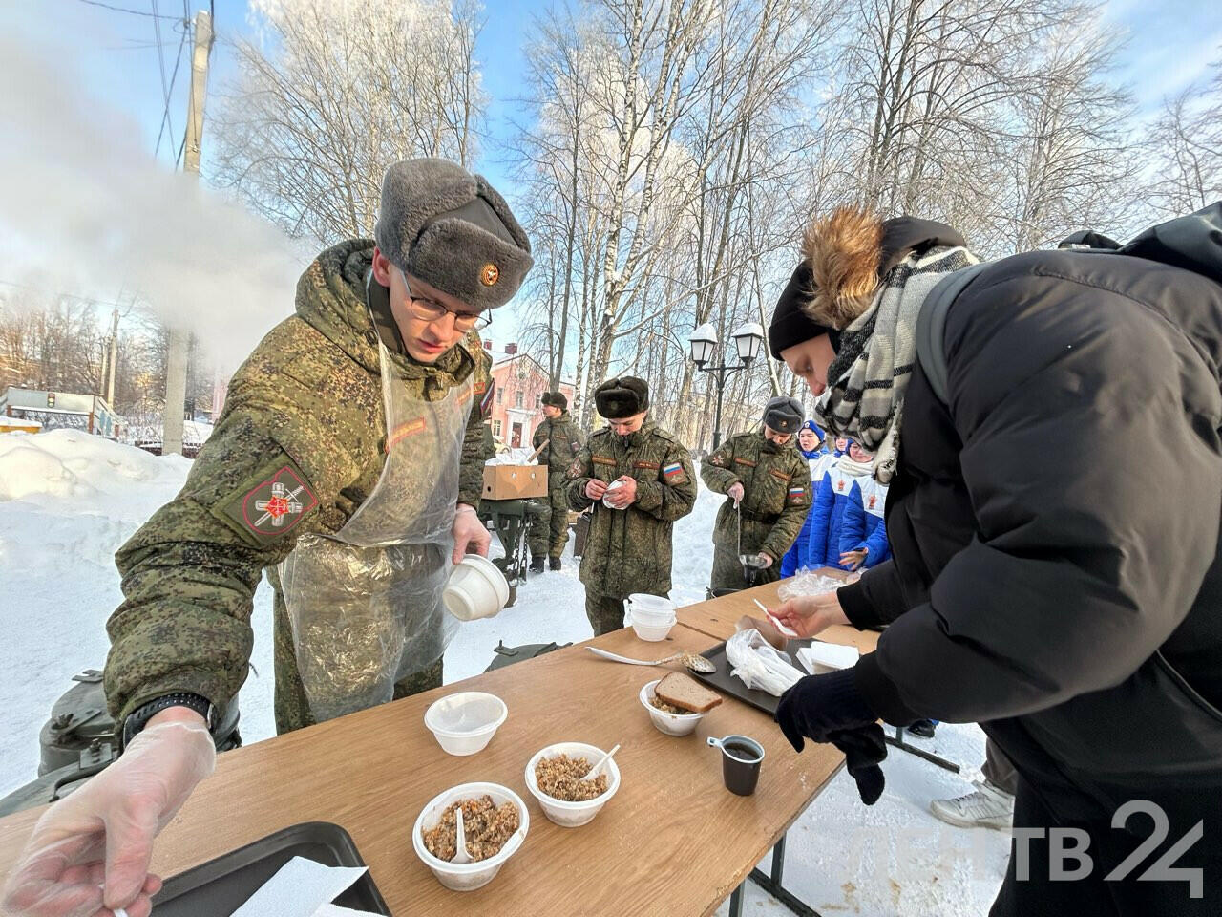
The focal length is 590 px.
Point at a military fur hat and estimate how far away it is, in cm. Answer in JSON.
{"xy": [452, 232], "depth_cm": 96.7}
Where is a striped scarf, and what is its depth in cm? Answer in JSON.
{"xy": [884, 359], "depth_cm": 76.4}
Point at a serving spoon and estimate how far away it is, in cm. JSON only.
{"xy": [675, 658], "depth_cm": 137.0}
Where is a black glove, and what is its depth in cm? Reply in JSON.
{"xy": [836, 725], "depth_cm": 81.3}
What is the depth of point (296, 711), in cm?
125.7
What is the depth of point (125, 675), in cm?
68.6
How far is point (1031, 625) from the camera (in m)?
0.56
